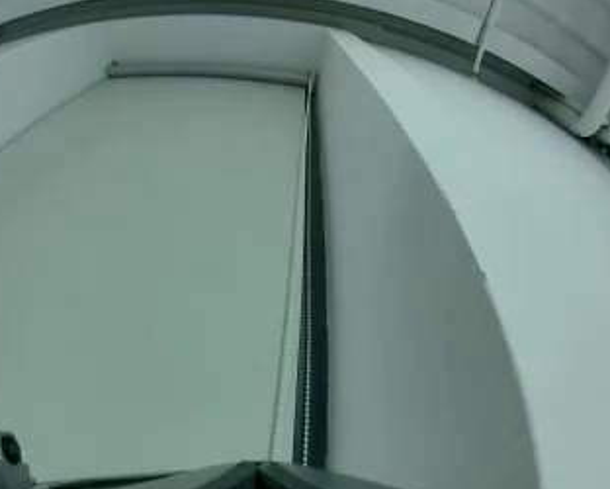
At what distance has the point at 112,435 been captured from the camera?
0.648ft

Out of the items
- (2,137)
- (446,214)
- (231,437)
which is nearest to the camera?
(446,214)

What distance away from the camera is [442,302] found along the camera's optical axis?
15.0 centimetres

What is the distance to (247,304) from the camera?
34.6 centimetres

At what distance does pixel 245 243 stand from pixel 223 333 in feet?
0.494

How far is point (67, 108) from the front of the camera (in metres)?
0.703

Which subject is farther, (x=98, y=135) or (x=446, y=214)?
(x=98, y=135)

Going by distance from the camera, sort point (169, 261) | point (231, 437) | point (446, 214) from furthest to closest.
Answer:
point (169, 261) → point (231, 437) → point (446, 214)

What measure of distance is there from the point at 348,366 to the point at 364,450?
8.7 centimetres

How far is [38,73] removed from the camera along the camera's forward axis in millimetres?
602

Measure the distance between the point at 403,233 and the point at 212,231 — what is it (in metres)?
0.292

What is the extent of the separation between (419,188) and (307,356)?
216mm

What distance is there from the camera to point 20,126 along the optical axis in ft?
1.869

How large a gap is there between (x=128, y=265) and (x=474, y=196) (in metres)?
0.378

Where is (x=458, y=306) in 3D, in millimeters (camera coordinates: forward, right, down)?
(136, 75, 27)

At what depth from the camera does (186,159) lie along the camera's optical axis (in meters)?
0.556

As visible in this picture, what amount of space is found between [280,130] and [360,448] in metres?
0.699

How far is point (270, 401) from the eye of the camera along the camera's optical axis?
0.871 feet

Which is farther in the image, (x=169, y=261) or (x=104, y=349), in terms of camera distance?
(x=169, y=261)

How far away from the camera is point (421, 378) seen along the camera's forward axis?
152 millimetres

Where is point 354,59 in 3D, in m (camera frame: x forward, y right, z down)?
(0.471, 0.087, -0.304)

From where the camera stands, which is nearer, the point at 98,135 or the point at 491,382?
the point at 491,382

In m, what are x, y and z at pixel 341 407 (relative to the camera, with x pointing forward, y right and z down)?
(0.256, 0.039, 0.154)
